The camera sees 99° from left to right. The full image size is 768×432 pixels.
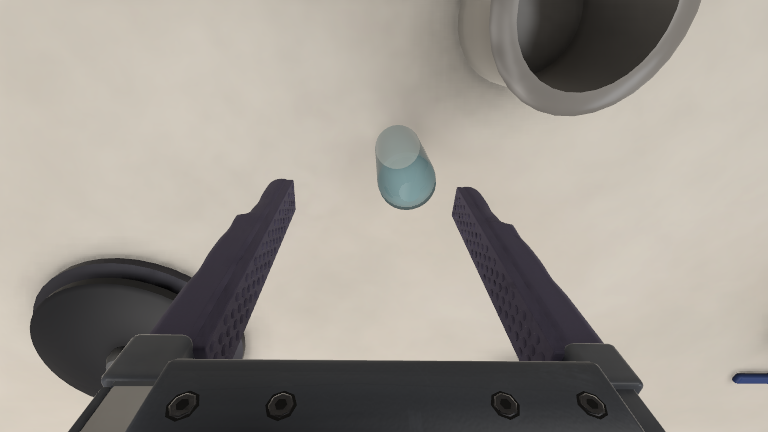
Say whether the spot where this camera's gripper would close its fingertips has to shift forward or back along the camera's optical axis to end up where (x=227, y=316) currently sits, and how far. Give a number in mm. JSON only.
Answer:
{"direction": "back", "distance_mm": 84}

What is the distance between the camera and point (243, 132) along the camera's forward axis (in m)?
0.25

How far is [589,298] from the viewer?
13.80 inches

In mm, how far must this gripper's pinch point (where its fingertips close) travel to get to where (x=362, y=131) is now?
107

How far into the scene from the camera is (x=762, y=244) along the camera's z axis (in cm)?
32.6

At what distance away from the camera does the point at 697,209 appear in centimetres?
30.4

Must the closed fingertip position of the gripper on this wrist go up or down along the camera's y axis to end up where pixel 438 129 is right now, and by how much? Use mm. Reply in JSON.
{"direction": "up", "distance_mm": 59}

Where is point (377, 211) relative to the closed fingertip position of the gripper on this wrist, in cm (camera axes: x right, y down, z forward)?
(-0.2, 0.5, 12.3)

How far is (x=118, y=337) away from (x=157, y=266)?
0.08 metres

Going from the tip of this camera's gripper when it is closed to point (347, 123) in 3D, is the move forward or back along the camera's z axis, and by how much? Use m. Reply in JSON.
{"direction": "forward", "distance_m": 0.086}

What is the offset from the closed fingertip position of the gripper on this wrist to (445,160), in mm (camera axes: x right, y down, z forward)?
(55, -37, 103)

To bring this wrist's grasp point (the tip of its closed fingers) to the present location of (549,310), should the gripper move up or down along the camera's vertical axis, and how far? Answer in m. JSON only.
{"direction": "down", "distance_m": 0.035}

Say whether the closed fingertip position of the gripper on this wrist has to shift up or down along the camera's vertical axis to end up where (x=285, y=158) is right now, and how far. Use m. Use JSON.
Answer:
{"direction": "up", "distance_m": 0.037}

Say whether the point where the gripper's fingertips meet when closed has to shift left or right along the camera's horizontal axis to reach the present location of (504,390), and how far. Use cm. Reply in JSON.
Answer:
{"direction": "right", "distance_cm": 2.5}

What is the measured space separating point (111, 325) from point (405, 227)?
285mm

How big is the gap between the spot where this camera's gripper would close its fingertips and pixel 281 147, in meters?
0.13

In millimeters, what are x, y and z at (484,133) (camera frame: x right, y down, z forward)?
(80, -66, 262)

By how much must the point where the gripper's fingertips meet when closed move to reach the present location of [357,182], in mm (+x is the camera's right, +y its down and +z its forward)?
(-18, -19, 109)

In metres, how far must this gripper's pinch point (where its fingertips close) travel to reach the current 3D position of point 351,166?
0.11

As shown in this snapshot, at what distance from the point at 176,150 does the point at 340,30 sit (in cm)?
15.7
